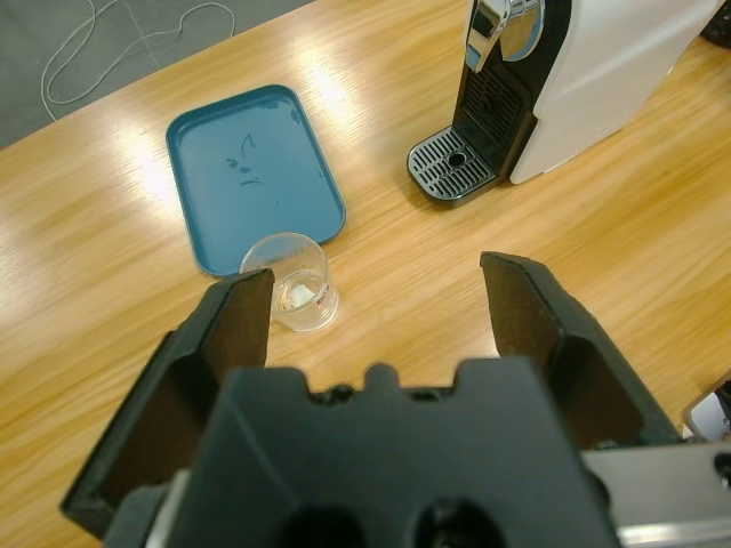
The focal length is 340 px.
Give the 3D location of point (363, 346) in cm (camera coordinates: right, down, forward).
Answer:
(-0.9, 5.0, 33.7)

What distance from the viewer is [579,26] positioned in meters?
0.21

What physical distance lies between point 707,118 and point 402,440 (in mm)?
599

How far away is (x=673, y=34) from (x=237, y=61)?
49.4 centimetres

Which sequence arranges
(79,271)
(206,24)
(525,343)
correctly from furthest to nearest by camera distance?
(206,24) → (79,271) → (525,343)

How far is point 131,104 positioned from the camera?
0.45 m

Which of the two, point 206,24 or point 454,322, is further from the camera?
point 206,24

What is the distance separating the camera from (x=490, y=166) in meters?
0.36

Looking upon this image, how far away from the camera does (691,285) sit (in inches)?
13.44

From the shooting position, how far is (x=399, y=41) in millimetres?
466

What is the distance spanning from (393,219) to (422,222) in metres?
0.03

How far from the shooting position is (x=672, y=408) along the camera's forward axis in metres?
0.31

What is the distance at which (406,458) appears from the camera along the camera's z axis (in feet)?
0.15

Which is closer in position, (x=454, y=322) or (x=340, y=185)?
(x=454, y=322)

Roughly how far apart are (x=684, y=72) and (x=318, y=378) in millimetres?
608

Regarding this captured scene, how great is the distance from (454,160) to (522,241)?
0.381ft

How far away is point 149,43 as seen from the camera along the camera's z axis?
5.191 feet

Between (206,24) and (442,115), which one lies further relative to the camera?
(206,24)

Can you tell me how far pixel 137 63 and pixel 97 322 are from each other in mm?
1809

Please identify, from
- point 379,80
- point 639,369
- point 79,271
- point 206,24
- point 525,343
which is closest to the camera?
point 525,343

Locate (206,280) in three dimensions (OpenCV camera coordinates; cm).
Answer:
(-18.0, -1.7, 36.6)

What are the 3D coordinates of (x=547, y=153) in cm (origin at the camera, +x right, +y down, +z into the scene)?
(18.0, -14.7, 35.0)

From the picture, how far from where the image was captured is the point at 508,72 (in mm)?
277
